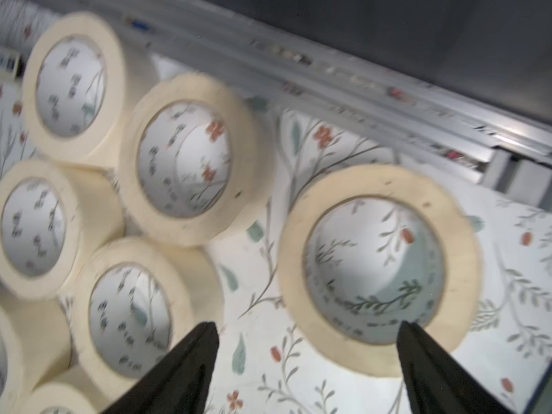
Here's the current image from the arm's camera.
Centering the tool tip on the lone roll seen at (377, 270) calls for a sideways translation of 49 mm right.
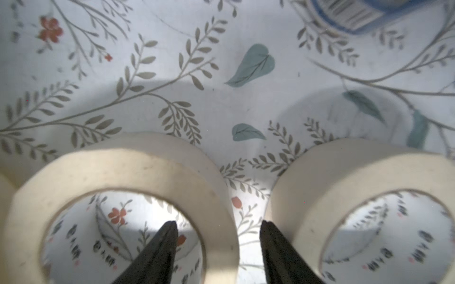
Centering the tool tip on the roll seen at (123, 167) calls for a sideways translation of 42 mm left.
